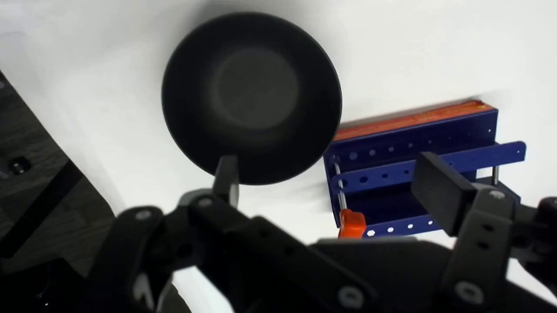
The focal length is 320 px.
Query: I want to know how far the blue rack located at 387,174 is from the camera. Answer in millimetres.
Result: Approx. 360 mm.
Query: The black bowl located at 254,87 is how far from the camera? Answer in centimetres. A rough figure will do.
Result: Approx. 37 cm.
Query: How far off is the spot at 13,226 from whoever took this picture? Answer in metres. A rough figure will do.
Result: Approx. 1.48 m.
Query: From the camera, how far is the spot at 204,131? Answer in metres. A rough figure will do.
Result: Approx. 0.37 m.
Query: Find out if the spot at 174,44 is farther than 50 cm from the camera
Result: No.
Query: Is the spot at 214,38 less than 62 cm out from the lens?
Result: Yes.
